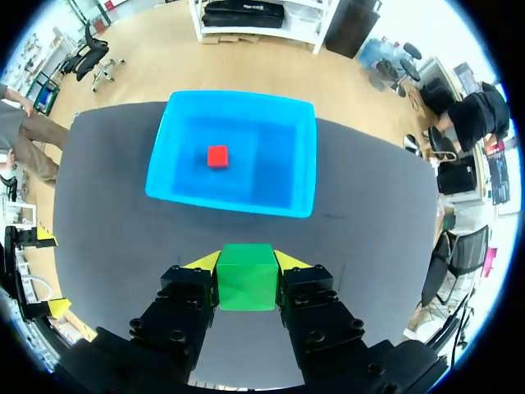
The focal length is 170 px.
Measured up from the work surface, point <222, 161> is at 3.5 centimeters.
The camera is 28.3 centimeters above the work surface.
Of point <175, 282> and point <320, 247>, point <320, 247> is lower.
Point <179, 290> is 20.7 centimeters above the work surface.
